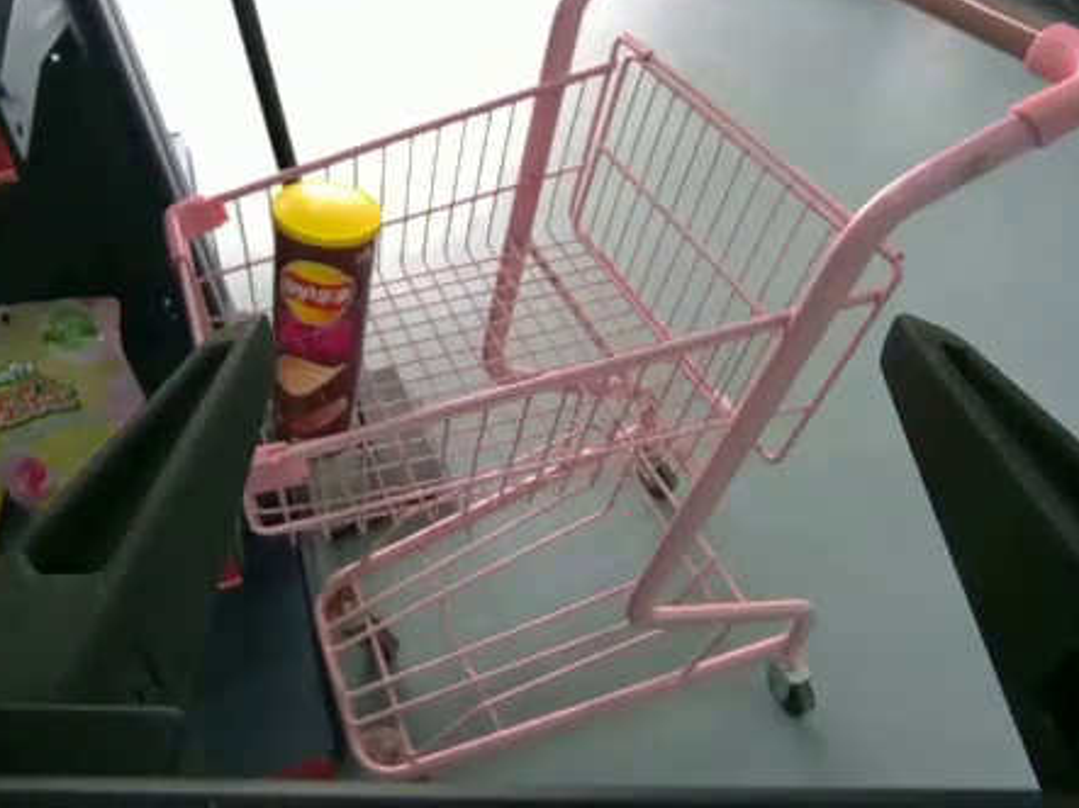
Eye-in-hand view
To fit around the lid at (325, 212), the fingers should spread 6.6 centimetres.
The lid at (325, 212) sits 50.5 centimetres from the camera.
